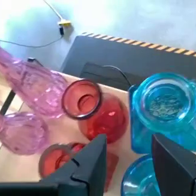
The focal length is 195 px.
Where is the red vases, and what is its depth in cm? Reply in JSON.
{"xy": [95, 111], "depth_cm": 18.4}
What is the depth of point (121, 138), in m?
0.272
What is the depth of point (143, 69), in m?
1.387
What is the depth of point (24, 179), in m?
0.290
